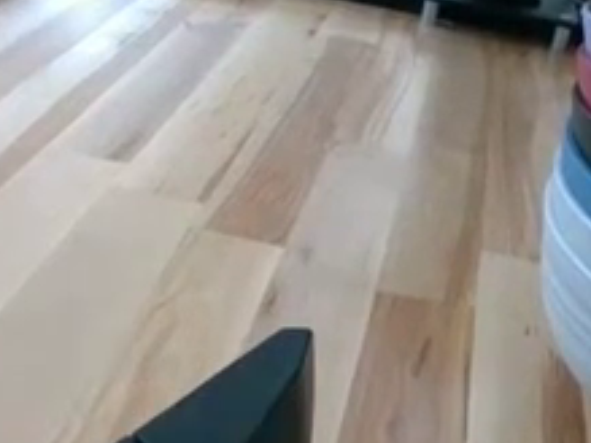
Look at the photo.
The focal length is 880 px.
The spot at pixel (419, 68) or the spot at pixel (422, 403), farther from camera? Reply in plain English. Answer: Ranking the spot at pixel (419, 68) and the spot at pixel (422, 403) by depth, the farther comes out as the spot at pixel (419, 68).
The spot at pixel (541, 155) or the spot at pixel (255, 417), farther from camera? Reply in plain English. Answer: Ranking the spot at pixel (541, 155) and the spot at pixel (255, 417) by depth, the farther comes out as the spot at pixel (541, 155).
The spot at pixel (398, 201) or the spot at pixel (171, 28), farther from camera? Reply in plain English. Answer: Ranking the spot at pixel (398, 201) and the spot at pixel (171, 28) by depth, the farther comes out as the spot at pixel (171, 28).
